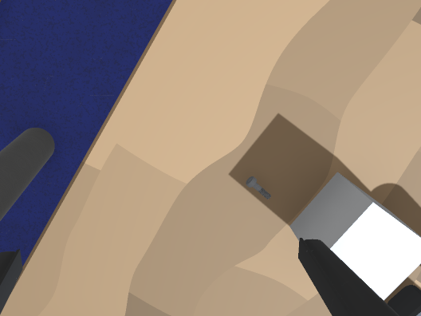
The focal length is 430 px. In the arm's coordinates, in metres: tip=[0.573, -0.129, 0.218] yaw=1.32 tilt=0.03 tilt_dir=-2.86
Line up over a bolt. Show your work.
Bolt: at (257, 187)
Where the gripper would land: (159, 126)
Offset right in the picture ≈ 0.065 m
Offset up in the picture ≈ -0.043 m
Picture right, in the arm's axes = (cos(yaw), sin(yaw)) = (cos(1.32), sin(1.32)) = (0.248, 0.969)
Picture up, in the arm's axes = (-sin(yaw), cos(yaw)) = (-0.969, 0.248)
Move = offset right · picture right + offset up · picture up = 0.065 · (0.248, 0.969) + (-0.043) · (-0.969, 0.248) = (0.058, 0.052) m
New position = tip + move = (0.573, -0.129) + (0.058, 0.052) = (0.631, -0.077) m
Length of the move = √(0.058² + 0.052²) = 0.078 m
Lined up already (within 0.02 m)? 0.078 ≥ 0.02, so no
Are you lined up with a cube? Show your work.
Cube: at (363, 235)
Where the gripper would land: (159, 126)
Offset right in the picture ≈ 0.117 m
Offset up in the picture ≈ -0.057 m
Picture right, in the arm's axes = (cos(yaw), sin(yaw)) = (cos(1.32), sin(1.32)) = (0.248, 0.969)
Picture up, in the arm's axes = (-sin(yaw), cos(yaw)) = (-0.969, 0.248)
Move = offset right · picture right + offset up · picture up = 0.117 · (0.248, 0.969) + (-0.057) · (-0.969, 0.248) = (0.084, 0.099) m
New position = tip + move = (0.573, -0.129) + (0.084, 0.099) = (0.657, -0.030) m
Length of the move = √(0.084² + 0.099²) = 0.130 m
Lined up (within 0.02 m)? 0.130 ≥ 0.02, so no
